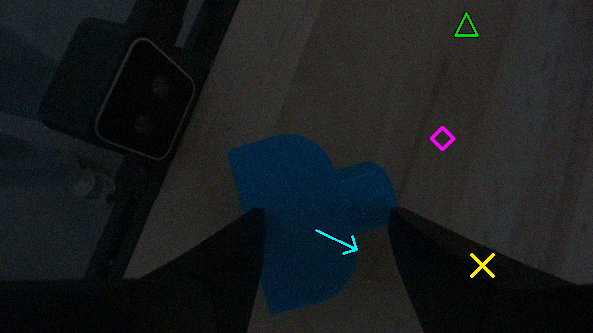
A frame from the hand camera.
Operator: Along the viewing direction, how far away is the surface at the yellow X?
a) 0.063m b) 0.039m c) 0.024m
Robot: a
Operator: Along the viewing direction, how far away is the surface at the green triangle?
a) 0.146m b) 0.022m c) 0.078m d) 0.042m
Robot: a
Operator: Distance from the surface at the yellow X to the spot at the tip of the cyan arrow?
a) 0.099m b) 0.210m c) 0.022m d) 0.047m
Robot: d
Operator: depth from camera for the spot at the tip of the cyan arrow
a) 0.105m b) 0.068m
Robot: a
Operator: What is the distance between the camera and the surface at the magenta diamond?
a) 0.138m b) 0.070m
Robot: a
